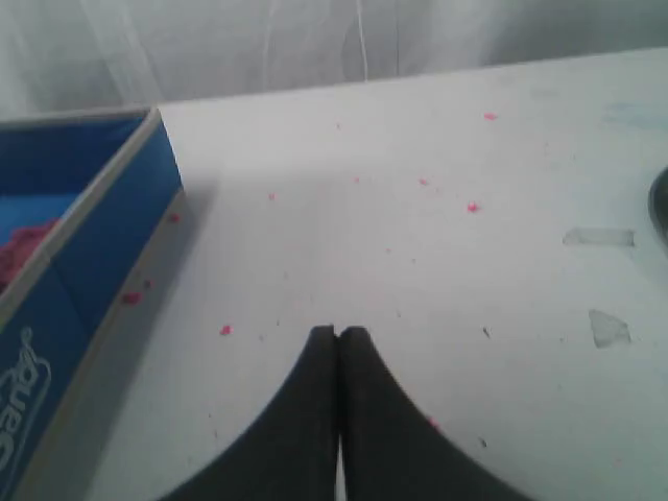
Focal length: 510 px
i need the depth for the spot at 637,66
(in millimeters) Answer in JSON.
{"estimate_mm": 636}
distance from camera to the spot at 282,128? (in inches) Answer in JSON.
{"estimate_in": 23}
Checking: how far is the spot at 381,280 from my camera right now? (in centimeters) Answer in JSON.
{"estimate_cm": 36}
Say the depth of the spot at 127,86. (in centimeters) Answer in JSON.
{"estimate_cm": 77}
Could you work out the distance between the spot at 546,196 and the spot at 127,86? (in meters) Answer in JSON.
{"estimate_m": 0.61}
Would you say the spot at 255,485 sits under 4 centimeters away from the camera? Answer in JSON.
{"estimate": false}
